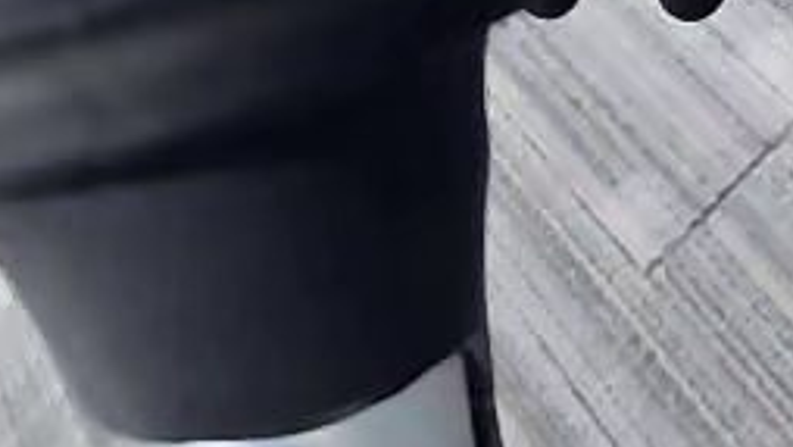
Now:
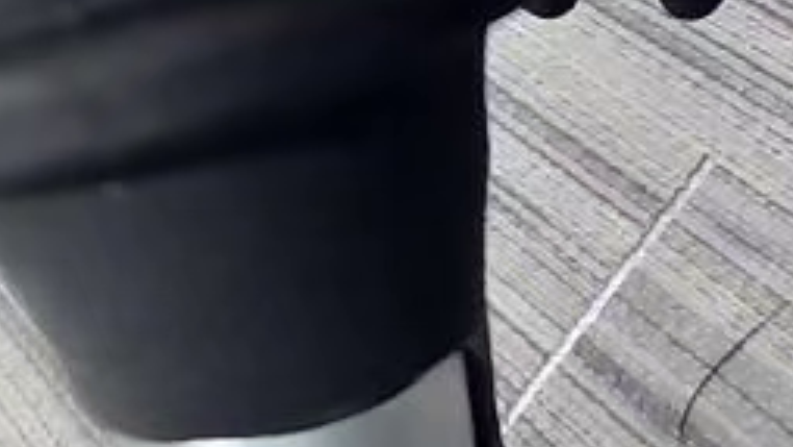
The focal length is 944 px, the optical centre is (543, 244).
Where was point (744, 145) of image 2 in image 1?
out of view
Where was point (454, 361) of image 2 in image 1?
on the gripper
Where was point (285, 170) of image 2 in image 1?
on the gripper
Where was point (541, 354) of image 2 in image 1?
out of view
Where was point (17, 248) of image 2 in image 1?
on the gripper
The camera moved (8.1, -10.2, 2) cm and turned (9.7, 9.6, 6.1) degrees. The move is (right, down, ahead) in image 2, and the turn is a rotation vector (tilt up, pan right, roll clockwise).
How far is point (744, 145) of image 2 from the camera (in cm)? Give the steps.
In image 1: out of view, so can't triangulate
Estimated depth ~ 48.0 cm
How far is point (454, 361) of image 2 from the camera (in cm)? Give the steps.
In image 1: it moves with the camera, so can't triangulate
Estimated depth ~ 6.6 cm
